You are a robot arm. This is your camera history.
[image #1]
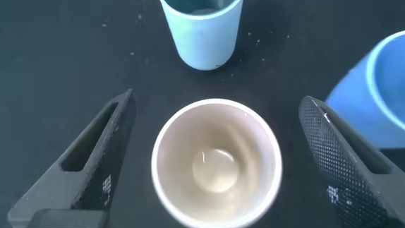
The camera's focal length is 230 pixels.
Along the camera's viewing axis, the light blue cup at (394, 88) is 0.206 metres out.
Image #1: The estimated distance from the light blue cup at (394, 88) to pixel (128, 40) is 0.280 metres.
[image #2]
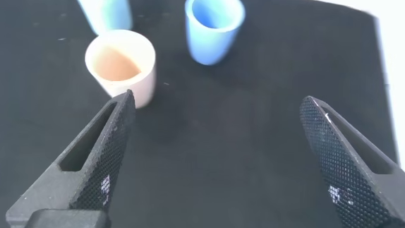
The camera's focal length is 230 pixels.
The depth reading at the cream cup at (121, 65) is 0.329 metres.
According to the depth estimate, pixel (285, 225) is 0.319 metres from the camera.
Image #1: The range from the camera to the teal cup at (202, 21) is 0.172 metres.
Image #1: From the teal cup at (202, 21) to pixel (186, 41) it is 0.035 metres.
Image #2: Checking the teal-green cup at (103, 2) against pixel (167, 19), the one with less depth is the teal-green cup at (103, 2).
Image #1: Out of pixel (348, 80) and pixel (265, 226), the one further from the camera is pixel (265, 226).
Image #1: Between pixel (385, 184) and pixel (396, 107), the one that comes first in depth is pixel (385, 184).
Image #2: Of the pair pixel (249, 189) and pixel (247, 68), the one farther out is pixel (247, 68).
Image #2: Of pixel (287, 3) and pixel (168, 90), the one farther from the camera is pixel (287, 3).
